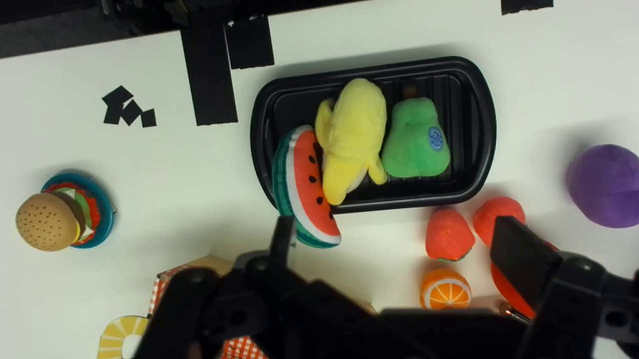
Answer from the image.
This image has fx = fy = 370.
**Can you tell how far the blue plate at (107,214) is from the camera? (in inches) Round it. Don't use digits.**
Eighteen inches

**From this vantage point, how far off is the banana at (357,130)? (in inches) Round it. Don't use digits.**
Fourteen inches

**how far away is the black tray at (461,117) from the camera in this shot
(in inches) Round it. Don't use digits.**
Sixteen inches

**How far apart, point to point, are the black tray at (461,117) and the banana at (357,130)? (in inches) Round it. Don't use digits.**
Five inches

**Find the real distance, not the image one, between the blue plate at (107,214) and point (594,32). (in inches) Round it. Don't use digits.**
Twenty-three inches

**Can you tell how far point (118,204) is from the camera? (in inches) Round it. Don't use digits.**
Eighteen inches

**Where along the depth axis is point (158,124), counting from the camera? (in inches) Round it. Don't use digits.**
Seventeen inches

